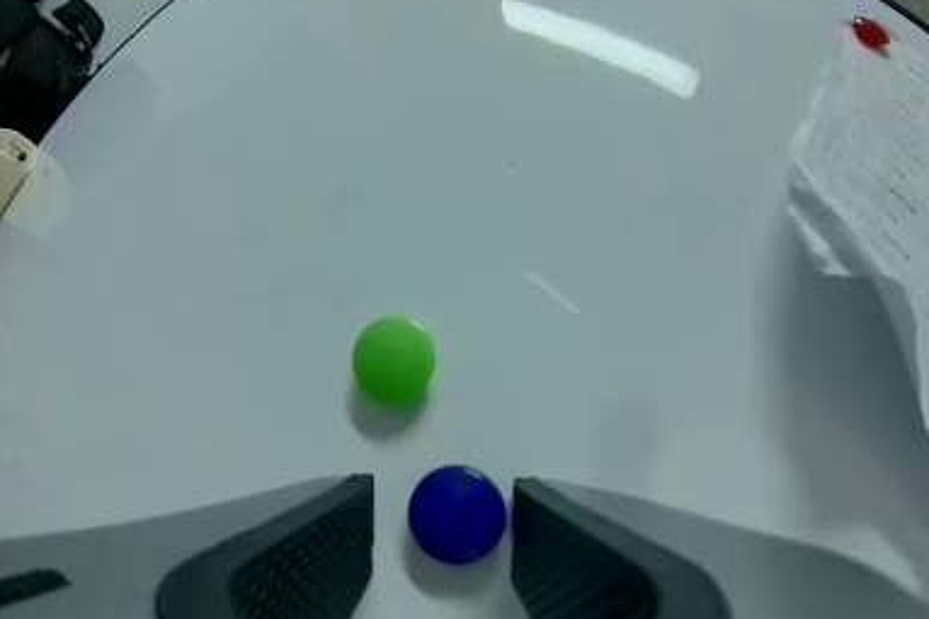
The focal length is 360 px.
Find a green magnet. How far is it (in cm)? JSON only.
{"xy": [394, 362], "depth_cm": 11.9}
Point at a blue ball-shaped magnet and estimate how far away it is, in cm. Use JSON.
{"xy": [459, 515], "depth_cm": 9.2}
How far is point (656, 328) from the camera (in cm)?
11.0
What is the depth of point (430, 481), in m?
0.098
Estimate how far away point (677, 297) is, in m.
0.111
